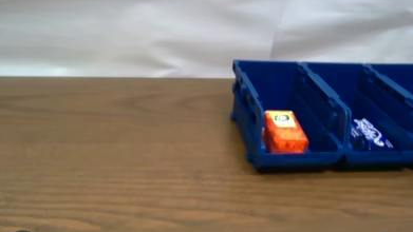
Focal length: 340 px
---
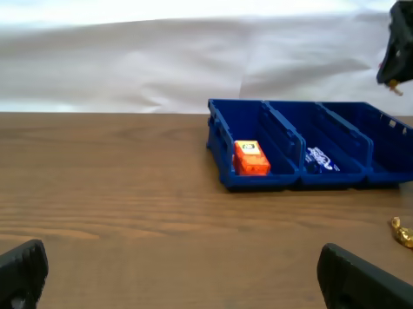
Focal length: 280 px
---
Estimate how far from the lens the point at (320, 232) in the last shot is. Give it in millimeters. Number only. 360
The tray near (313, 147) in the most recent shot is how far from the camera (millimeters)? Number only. 520
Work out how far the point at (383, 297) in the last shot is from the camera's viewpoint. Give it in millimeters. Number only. 68
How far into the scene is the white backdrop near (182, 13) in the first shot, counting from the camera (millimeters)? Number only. 568
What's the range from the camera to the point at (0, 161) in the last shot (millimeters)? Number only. 406
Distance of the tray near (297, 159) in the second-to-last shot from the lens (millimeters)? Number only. 388
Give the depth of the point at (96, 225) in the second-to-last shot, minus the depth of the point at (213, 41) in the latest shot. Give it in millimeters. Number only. -240
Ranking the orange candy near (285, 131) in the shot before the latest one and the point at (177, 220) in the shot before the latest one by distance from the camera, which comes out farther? orange candy near (285, 131) in the shot before the latest one
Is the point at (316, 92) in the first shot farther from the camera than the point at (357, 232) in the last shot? Yes.
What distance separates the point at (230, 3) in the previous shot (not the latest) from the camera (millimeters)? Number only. 569
